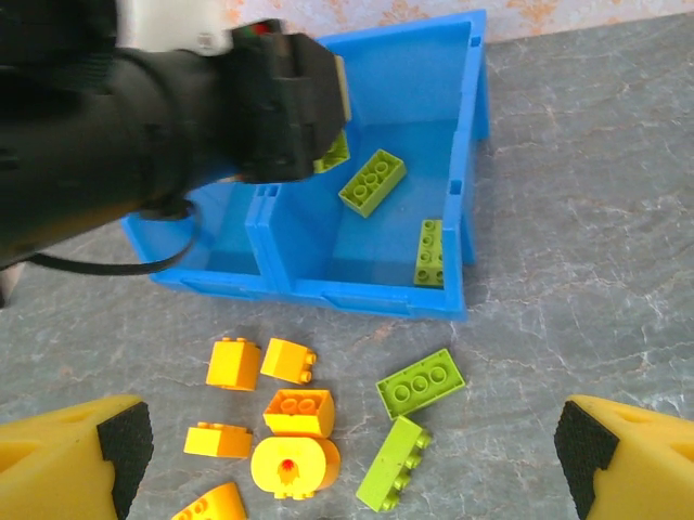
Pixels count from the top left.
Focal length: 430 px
Robot: what's my move to the lime green brick at [386, 479] in my own frame, on all axes, in cm? Round it.

right: 2 cm, then down: 20 cm, then forward: 13 cm

how far till the fingertips are even with the orange lego at [287, 362]
[cm] Round it.

22 cm

Are my finger tips less than 13 cm off from the blue tray at [285, 243]?

no

